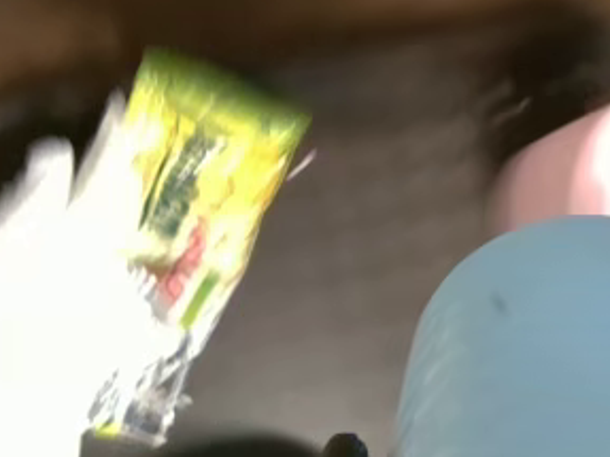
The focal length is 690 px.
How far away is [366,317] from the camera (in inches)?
10.63

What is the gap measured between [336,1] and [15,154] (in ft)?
0.42

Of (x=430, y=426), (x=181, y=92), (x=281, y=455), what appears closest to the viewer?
(x=430, y=426)

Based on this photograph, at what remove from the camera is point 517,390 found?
0.251 ft

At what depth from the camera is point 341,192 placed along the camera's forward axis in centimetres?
26.8

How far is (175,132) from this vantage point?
0.24 metres

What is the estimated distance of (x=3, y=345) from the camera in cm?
19.6

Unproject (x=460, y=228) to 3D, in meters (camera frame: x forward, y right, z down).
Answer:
(0.277, 0.064, 0.000)

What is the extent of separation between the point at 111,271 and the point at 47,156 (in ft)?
0.13

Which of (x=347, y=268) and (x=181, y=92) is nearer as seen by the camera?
(x=181, y=92)

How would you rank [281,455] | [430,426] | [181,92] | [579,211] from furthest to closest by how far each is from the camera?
[281,455]
[181,92]
[579,211]
[430,426]

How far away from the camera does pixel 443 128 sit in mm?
275

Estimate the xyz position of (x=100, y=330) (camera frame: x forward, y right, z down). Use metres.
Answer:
(0.226, -0.063, 0.032)

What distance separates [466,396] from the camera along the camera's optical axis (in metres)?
0.08

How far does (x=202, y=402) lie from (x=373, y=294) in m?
0.07

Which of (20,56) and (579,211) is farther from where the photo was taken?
(20,56)

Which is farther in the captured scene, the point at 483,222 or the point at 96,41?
the point at 483,222

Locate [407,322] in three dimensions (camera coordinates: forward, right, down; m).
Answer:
(0.273, 0.041, 0.037)

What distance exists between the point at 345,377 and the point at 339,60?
0.12 m

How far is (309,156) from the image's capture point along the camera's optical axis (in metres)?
0.27

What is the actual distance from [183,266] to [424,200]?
3.81 inches

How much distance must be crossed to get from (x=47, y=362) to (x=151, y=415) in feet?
0.19

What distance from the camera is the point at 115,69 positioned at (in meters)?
0.26
